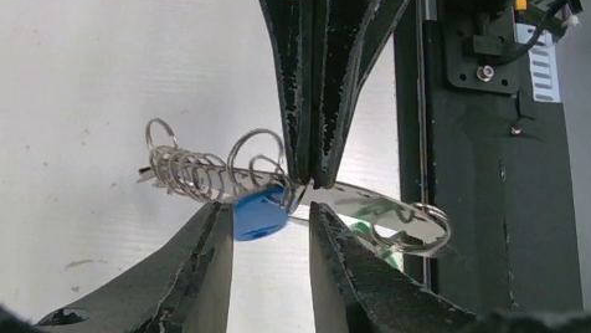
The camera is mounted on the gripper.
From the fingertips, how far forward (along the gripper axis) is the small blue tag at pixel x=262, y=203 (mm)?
10 mm.
